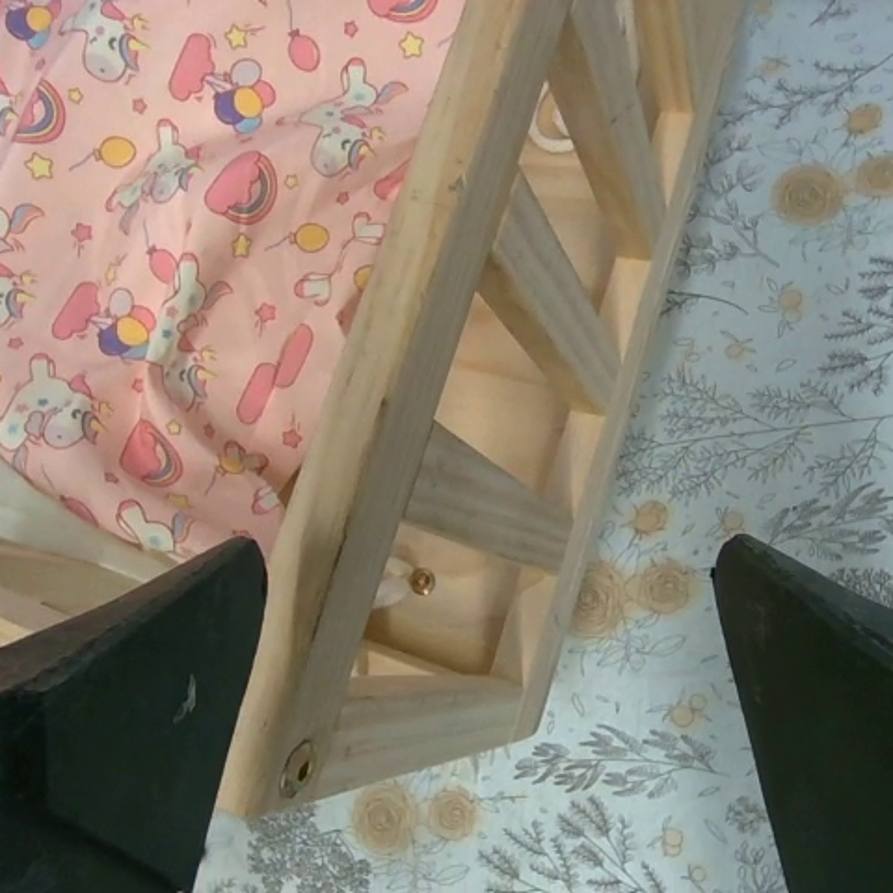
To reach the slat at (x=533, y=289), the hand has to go right.
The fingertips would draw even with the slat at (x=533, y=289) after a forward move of 4.2 in.
